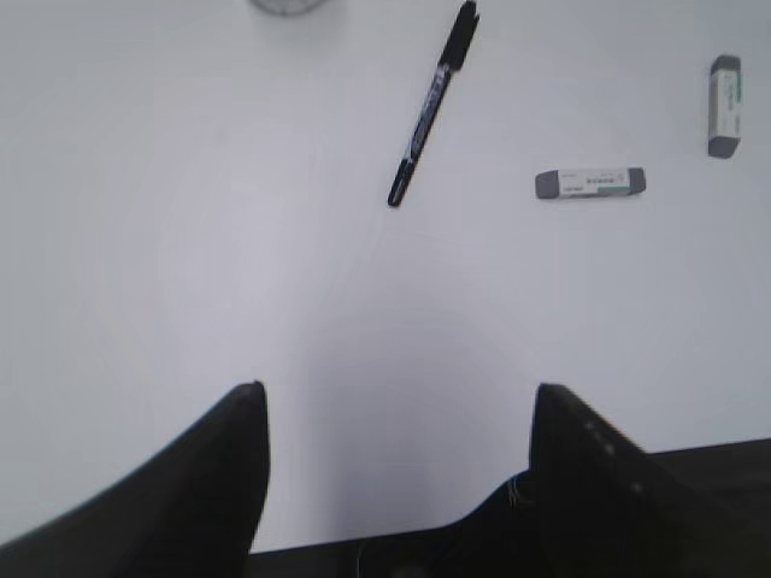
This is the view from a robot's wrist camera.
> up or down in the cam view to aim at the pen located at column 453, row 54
up
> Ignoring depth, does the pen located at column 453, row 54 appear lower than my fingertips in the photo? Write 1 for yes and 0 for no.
0
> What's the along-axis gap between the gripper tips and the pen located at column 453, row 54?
approx. 11.4 inches
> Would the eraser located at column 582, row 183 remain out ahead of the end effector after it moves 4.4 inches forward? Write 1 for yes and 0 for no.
1
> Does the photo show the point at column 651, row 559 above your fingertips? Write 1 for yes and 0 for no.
0
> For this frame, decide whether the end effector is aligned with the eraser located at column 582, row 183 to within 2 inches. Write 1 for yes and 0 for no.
0
